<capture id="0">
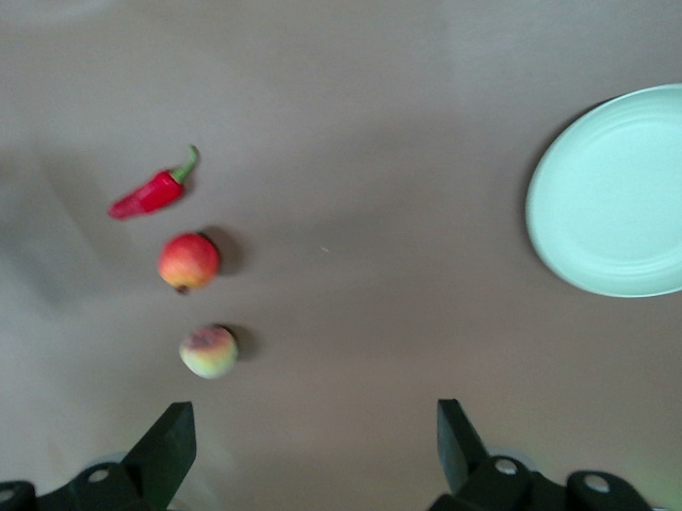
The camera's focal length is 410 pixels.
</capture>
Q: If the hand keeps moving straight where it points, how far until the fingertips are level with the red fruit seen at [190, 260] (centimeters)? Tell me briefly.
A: Approx. 38.8cm.
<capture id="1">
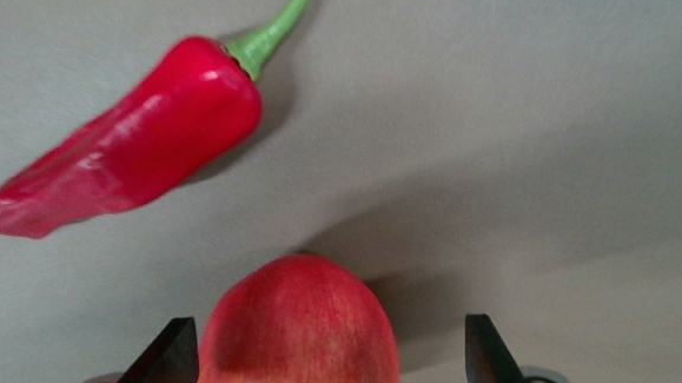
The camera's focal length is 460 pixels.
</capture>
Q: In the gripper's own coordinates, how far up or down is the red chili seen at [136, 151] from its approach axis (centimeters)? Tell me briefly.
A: 6.3cm up in the wrist view.
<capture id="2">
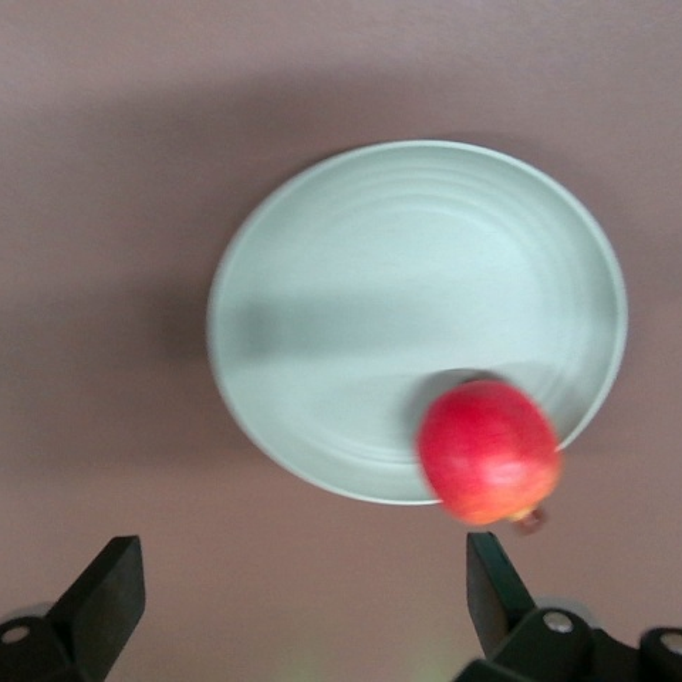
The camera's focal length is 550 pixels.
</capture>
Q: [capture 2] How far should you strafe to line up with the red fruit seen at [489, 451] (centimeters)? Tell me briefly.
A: Approximately 8.8cm to the right.
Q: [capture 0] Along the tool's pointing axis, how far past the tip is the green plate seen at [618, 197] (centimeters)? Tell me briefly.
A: 29.1cm from the fingertips.
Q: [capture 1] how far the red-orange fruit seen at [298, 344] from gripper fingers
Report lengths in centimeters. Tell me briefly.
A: About 2.3cm straight-line.
